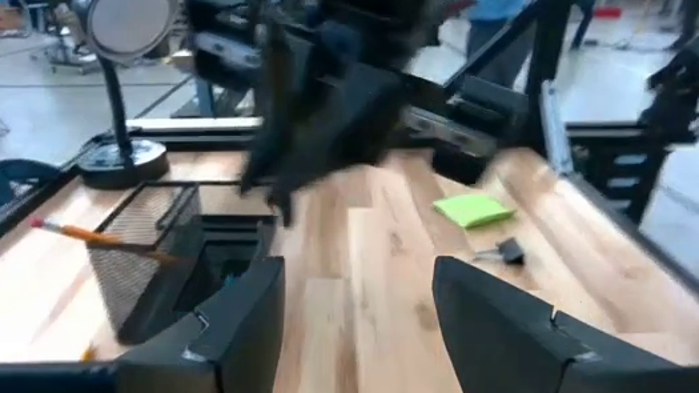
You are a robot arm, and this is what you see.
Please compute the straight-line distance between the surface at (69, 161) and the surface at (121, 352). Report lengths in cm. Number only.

43.9

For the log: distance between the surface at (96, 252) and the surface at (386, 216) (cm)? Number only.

33.8

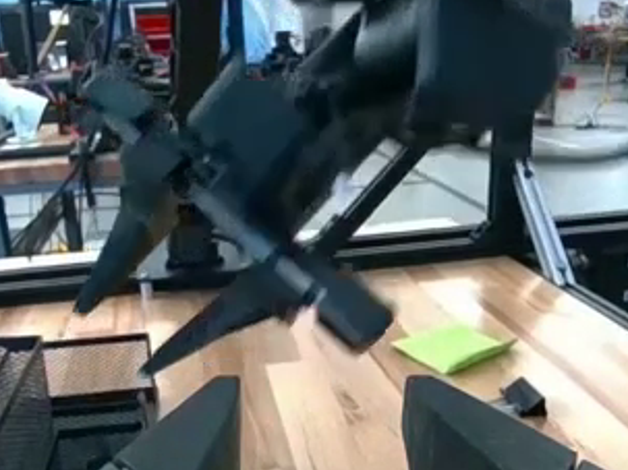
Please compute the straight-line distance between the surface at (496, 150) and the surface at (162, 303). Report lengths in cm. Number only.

41.5

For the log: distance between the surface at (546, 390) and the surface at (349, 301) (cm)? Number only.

25.9

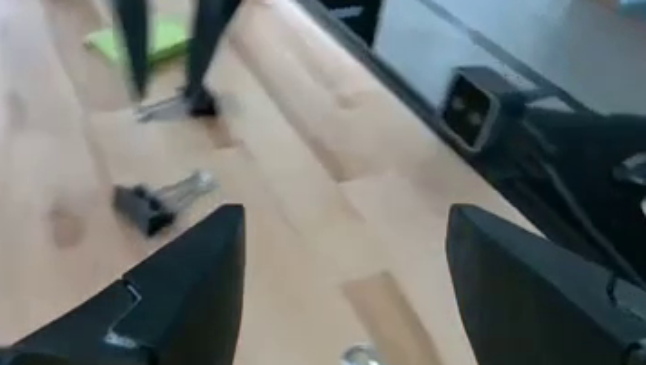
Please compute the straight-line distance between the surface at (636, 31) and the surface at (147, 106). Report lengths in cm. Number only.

298.6

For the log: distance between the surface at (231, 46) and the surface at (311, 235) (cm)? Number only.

22.7

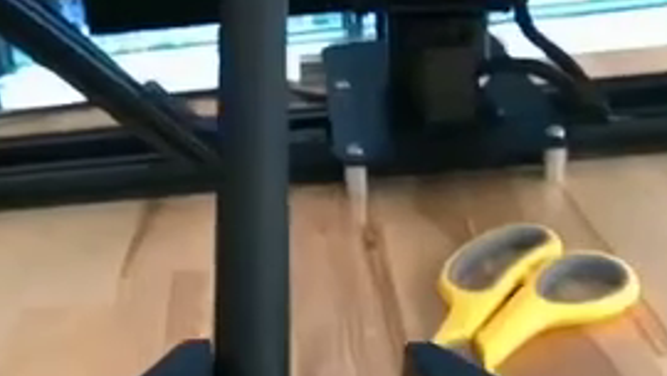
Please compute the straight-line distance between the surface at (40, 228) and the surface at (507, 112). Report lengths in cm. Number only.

26.8

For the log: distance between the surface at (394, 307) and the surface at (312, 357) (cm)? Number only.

4.6

